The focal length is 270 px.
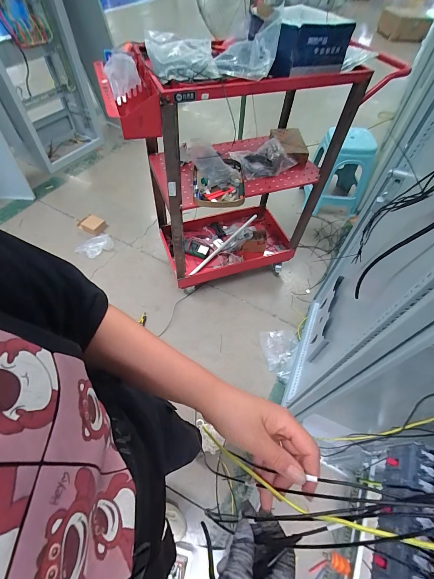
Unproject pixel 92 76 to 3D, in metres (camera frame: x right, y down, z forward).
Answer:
(-0.748, -1.285, 1.652)

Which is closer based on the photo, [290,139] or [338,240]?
[290,139]

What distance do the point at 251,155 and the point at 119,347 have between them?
110.1 centimetres

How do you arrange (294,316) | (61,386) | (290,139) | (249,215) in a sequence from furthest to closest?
(249,215), (294,316), (290,139), (61,386)

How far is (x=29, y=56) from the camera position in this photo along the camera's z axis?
1695 millimetres

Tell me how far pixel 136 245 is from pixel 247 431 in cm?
153.4

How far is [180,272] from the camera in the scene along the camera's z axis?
1281mm

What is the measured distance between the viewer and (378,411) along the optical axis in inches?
27.11

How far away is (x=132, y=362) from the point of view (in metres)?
0.313

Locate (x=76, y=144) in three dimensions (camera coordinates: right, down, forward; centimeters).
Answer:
(-105.2, -108.7, 205.5)

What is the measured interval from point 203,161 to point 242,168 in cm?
18.3

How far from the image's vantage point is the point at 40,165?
191.0 centimetres

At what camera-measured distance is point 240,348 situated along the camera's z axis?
54.75 inches

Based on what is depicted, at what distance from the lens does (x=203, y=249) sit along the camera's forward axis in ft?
4.968

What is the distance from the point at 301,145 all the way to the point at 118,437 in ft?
4.275

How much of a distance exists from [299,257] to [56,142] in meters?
1.900

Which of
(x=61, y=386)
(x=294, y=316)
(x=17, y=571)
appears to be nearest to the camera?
(x=17, y=571)

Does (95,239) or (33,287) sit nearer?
(33,287)

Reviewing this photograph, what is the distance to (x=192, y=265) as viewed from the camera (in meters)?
1.455

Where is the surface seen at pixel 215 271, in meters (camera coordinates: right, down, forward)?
(-0.007, -0.090, 1.382)

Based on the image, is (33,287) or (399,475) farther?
(399,475)

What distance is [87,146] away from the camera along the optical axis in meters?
2.069

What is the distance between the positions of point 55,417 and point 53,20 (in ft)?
7.208
